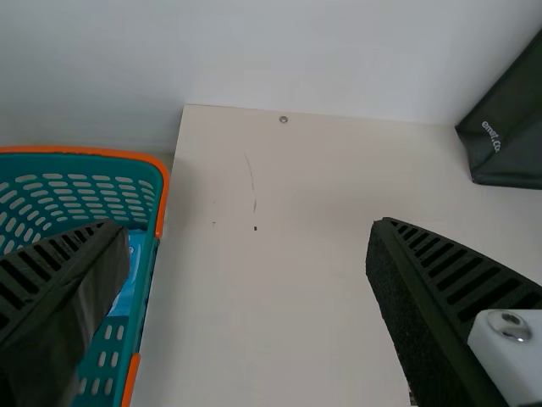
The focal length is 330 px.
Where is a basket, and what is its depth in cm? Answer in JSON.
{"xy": [57, 190], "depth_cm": 50.2}
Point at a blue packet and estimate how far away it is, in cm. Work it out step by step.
Location: (123, 304)
Opposite edges: (118, 315), (139, 230)
Apparent size = √((139 - 118)² + (315 - 230)²) = 88 px
Real size ≈ 13.5 cm
Depth = focal length · real size / apparent size = 330 · 13.5 / 88 = 50.6 cm
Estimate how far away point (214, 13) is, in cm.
42.8
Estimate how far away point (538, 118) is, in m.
0.42
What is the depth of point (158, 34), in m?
0.45
